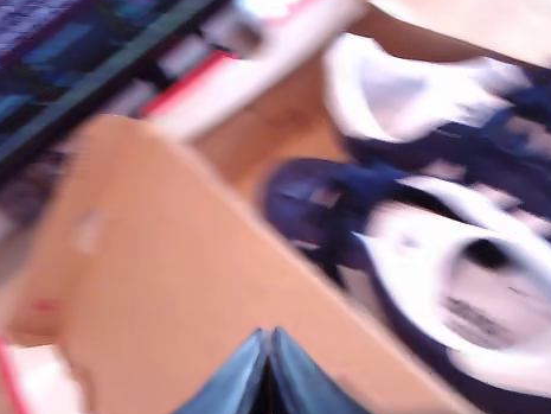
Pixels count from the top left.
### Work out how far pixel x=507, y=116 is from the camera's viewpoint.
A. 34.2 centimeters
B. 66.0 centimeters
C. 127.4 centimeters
A. 34.2 centimeters

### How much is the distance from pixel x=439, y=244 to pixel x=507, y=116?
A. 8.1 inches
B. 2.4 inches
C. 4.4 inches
C. 4.4 inches

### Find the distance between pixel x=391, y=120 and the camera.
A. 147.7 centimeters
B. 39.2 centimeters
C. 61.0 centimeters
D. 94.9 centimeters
B. 39.2 centimeters

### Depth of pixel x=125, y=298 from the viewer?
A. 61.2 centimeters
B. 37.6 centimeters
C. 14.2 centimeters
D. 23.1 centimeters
B. 37.6 centimeters

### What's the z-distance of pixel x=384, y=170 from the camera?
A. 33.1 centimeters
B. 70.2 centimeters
A. 33.1 centimeters

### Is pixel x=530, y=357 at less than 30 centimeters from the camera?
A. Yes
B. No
A. Yes

